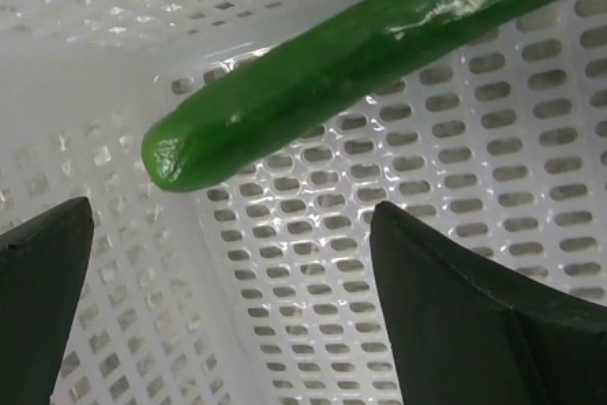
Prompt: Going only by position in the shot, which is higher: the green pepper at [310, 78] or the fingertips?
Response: The green pepper at [310, 78]

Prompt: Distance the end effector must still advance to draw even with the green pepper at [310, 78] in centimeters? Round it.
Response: About 4 cm

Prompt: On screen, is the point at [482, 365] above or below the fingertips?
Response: Below

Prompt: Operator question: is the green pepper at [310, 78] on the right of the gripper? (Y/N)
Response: Y

